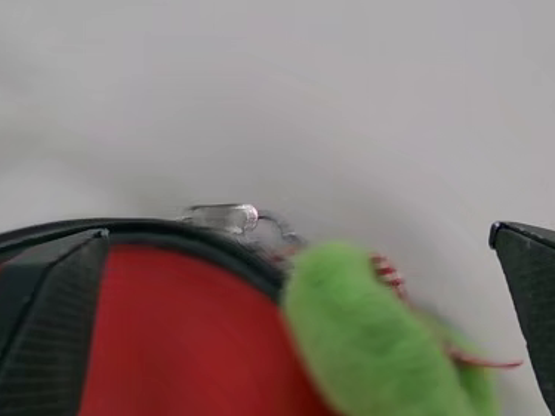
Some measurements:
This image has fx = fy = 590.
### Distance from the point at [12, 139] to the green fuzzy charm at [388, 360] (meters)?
0.165 m.

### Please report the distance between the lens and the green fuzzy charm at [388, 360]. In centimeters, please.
13.4 cm.

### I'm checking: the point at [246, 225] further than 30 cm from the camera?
Nope.

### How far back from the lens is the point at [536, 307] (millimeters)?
93 mm.

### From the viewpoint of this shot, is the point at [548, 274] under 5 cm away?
Nope.

